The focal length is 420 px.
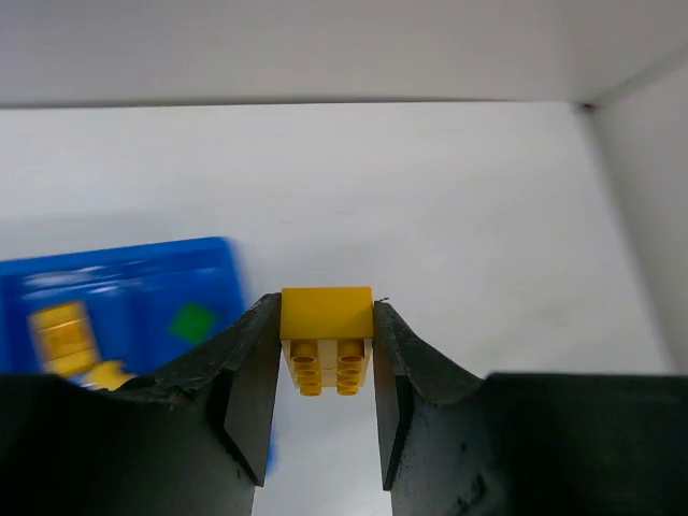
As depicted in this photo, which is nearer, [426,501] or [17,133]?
[426,501]

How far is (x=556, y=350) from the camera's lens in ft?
2.031

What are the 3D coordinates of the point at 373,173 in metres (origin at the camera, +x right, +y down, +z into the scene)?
(0.038, -0.115, 0.550)

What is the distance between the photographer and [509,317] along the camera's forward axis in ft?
1.947

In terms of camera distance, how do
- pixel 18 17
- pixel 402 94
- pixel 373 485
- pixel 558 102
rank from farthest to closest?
1. pixel 558 102
2. pixel 402 94
3. pixel 373 485
4. pixel 18 17

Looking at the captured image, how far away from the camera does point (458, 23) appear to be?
0.466m

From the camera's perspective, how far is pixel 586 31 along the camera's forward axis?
1.835 ft

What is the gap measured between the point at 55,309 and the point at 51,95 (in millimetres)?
206

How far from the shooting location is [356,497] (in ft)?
1.453

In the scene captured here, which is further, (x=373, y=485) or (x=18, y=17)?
(x=373, y=485)

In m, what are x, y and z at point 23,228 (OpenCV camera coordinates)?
(-0.285, -0.030, 0.371)

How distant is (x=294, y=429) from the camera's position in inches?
16.99

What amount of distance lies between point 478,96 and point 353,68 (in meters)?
0.263

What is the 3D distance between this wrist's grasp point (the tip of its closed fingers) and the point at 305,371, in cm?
2.7

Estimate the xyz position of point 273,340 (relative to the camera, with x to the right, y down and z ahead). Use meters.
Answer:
(-0.021, 0.023, 0.126)

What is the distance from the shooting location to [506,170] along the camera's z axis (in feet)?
2.180

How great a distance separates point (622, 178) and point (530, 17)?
0.405 metres

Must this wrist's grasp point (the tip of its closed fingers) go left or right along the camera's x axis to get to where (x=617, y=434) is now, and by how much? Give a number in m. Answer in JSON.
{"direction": "right", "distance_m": 0.026}

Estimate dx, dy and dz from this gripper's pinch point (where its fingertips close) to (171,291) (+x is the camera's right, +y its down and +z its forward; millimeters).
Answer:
(-161, 12, 257)

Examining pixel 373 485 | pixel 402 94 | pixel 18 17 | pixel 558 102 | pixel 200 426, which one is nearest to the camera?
pixel 200 426

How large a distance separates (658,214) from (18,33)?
0.881 metres

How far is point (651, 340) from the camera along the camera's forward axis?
0.728 metres

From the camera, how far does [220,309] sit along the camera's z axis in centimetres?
42.2

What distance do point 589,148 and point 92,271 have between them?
2.696ft

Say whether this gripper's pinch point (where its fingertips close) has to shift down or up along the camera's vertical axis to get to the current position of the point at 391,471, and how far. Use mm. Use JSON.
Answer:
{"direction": "down", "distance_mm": 24}

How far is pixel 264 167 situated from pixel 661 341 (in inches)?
29.16

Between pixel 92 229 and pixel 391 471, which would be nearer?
pixel 391 471
